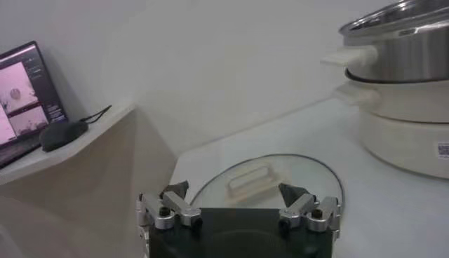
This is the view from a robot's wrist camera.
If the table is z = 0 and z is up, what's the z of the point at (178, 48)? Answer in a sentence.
It's 28.9 cm up.
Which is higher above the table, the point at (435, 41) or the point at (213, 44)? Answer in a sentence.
It's the point at (213, 44).
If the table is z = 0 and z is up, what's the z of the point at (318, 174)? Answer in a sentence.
It's 0.0 cm up.
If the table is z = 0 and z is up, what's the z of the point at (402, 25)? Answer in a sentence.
Its height is 21.6 cm.
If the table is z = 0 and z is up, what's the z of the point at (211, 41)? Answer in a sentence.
Its height is 27.3 cm.
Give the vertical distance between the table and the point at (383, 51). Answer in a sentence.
It's 18.9 cm up.
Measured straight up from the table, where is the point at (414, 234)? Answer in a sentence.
It's 0.0 cm up.
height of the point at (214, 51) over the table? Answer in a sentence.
It's 24.4 cm up.
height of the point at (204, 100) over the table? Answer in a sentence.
Its height is 12.6 cm.
